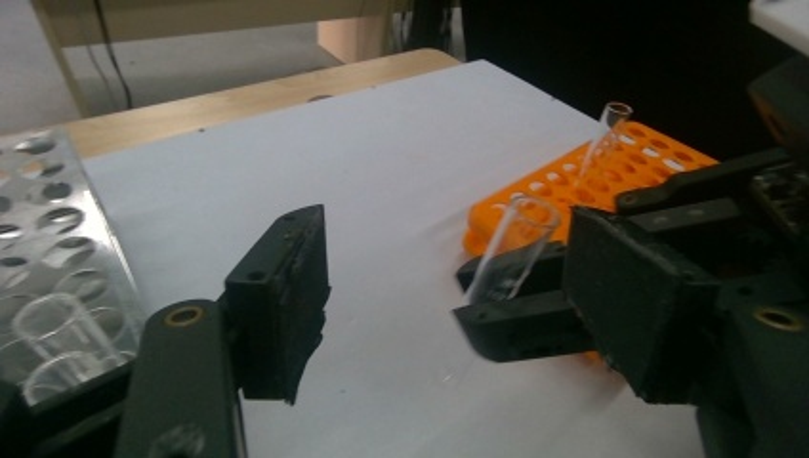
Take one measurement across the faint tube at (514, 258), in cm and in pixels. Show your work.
Real size ≈ 1.7 cm
Edge pixels: (489, 242), (531, 268)
Size in pixels = √((531 - 489)² + (268 - 242)²) = 49 px
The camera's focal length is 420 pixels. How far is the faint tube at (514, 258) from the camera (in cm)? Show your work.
Distance = focal length × real size / size in pixels = 420 × 1.7 / 49 = 14.6 cm
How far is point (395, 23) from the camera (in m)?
1.765
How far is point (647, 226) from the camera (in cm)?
13.6
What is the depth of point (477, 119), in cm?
46.3
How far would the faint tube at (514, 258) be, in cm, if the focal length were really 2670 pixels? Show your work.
Distance = focal length × real size / size in pixels = 2670 × 1.7 / 49 = 92.6 cm
